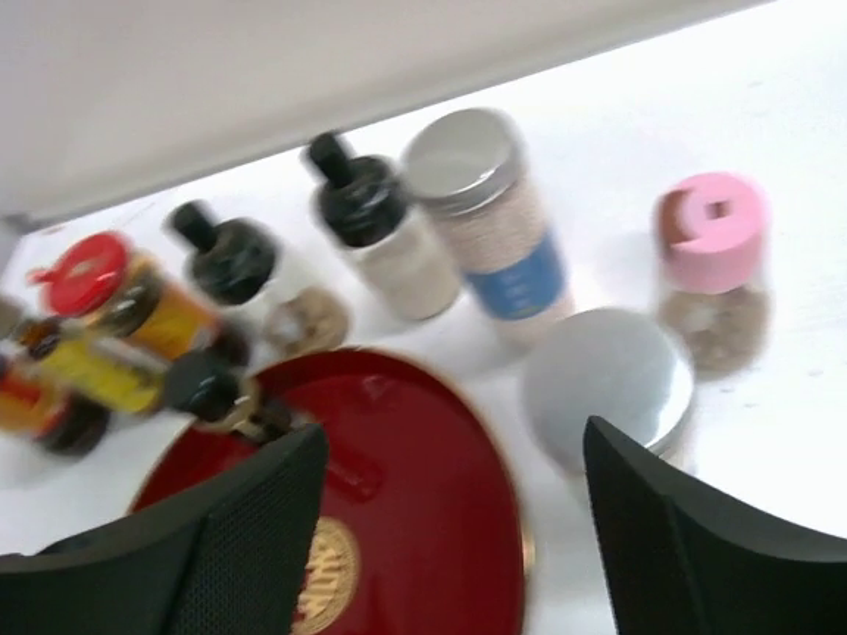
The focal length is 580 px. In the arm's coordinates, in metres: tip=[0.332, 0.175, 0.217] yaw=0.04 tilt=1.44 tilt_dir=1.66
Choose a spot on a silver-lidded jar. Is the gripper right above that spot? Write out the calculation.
Silver-lidded jar: at (606, 390)
Going straight down, the gripper lands at: (603, 575)
Offset right in the image ~ 0.034 m
Offset up in the image ~ 0.029 m
Image right, in the arm's axes = (cos(yaw), sin(yaw)) = (cos(0.04), sin(0.04)) = (0.999, 0.040)
Image up, in the arm's axes = (-sin(yaw), cos(yaw)) = (-0.040, 0.999)
Move = offset right * image right + offset up * image up = 0.034 * (0.999, 0.040) + 0.029 * (-0.040, 0.999) = (0.033, 0.030) m
Goal = tip + move = (0.332, 0.175) + (0.033, 0.030) = (0.365, 0.205) m
Distance to move = sqrt(0.033**2 + 0.030**2) = 0.045 m
Lined up (within 0.02 m)? 0.045 >= 0.02, so no
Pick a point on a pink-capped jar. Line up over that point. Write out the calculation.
Pink-capped jar: at (710, 265)
Going straight down, the gripper lands at: (603, 575)
Offset right in the image ~ 0.081 m
Offset up in the image ~ 0.108 m
Image right, in the arm's axes = (cos(yaw), sin(yaw)) = (cos(0.04), sin(0.04)) = (0.999, 0.040)
Image up, in the arm's axes = (-sin(yaw), cos(yaw)) = (-0.040, 0.999)
Move = offset right * image right + offset up * image up = 0.081 * (0.999, 0.040) + 0.108 * (-0.040, 0.999) = (0.077, 0.111) m
Goal = tip + move = (0.332, 0.175) + (0.077, 0.111) = (0.409, 0.286) m
Distance to move = sqrt(0.077**2 + 0.111**2) = 0.135 m
Lined up already (within 0.02 m)? 0.135 >= 0.02, so no
